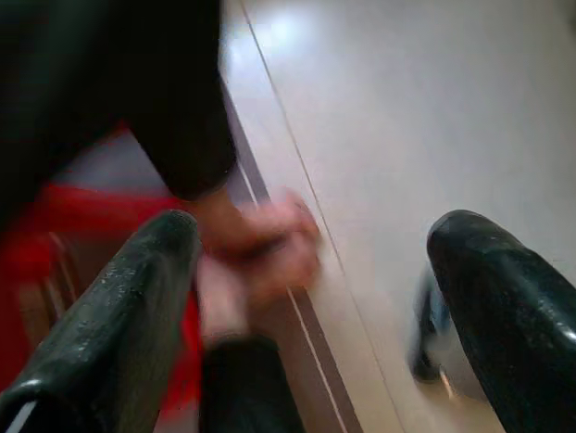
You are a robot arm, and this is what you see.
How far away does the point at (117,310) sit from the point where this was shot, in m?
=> around 0.061 m
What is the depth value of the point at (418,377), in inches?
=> around 23.4 in
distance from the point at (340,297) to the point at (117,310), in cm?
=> around 60.6 cm
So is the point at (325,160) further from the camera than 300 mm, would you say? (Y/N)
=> Y
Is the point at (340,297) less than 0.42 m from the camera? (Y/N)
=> N
